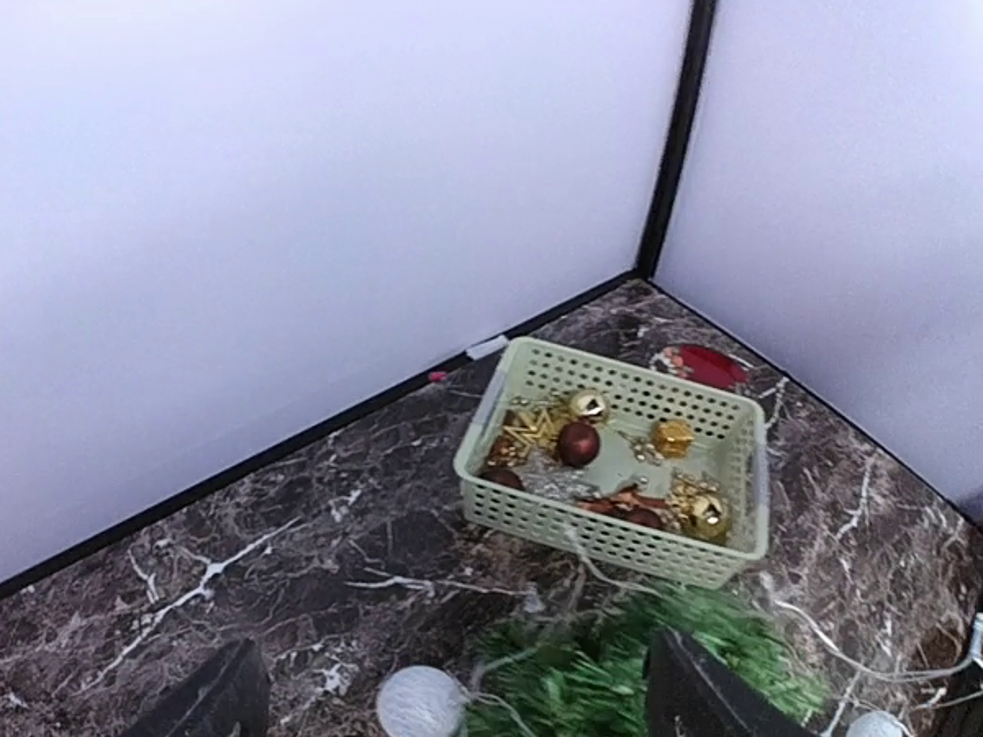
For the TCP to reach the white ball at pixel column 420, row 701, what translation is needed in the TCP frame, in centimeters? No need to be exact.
left by 2 cm, down by 19 cm, forward by 12 cm
